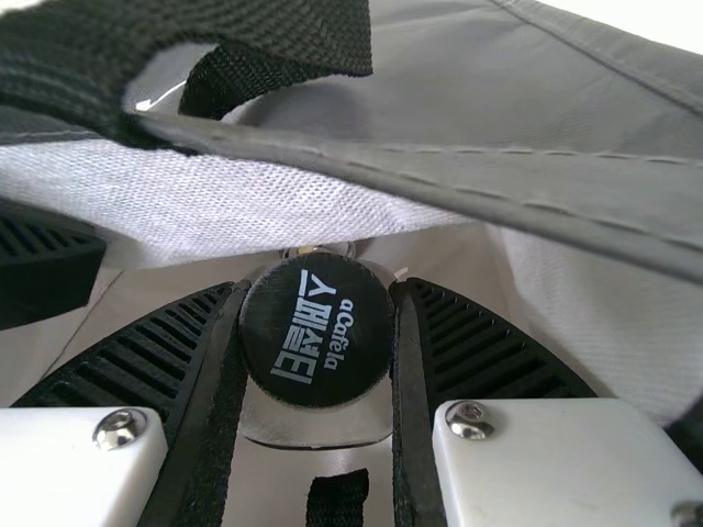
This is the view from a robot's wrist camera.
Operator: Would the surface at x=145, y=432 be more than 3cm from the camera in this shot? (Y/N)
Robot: Y
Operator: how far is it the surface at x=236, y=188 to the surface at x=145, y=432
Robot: 5.4cm
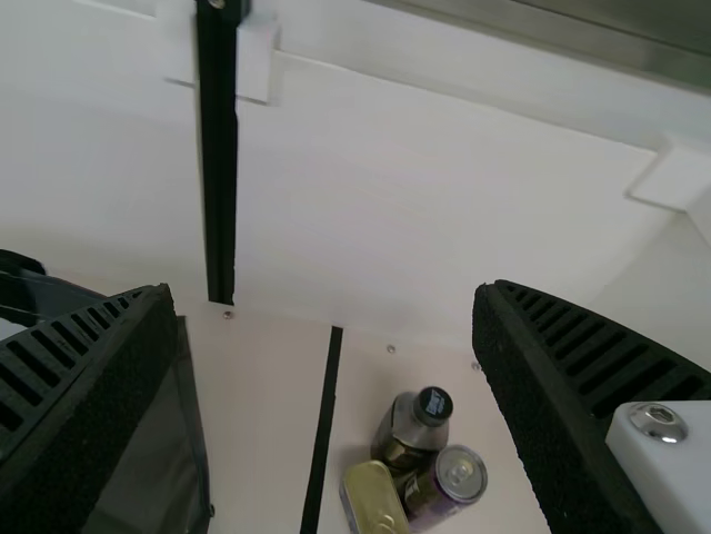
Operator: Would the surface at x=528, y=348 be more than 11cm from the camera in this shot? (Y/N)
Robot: N
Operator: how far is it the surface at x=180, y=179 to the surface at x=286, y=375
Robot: 29.9cm
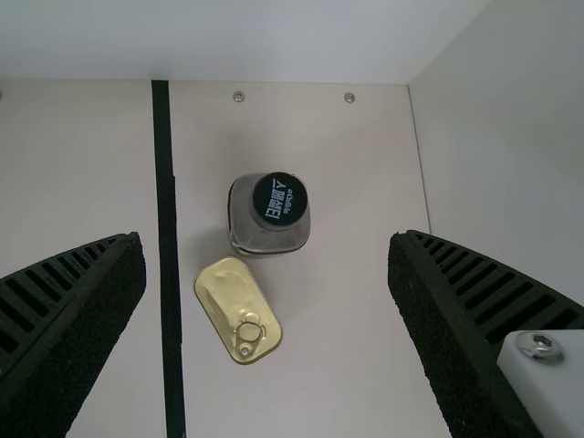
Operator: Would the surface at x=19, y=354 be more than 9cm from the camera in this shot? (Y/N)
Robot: N
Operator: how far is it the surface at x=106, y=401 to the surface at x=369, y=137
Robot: 40.8cm
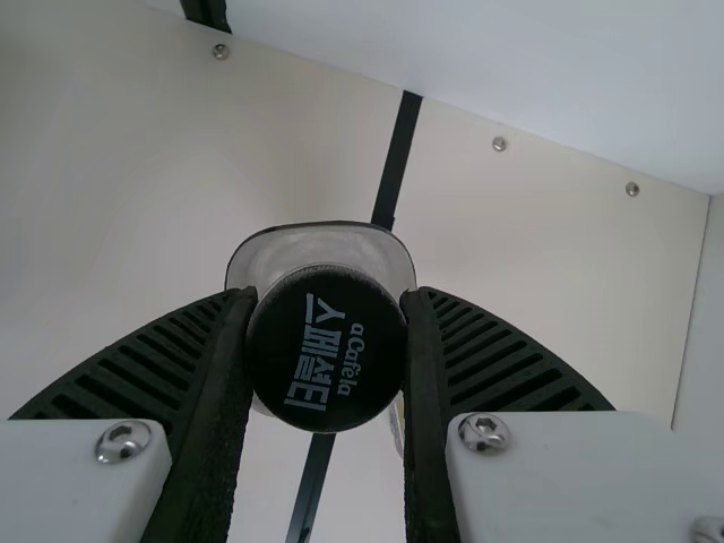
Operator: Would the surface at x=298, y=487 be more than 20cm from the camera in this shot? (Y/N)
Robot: Y
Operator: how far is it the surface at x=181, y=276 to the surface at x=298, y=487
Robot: 19.1cm
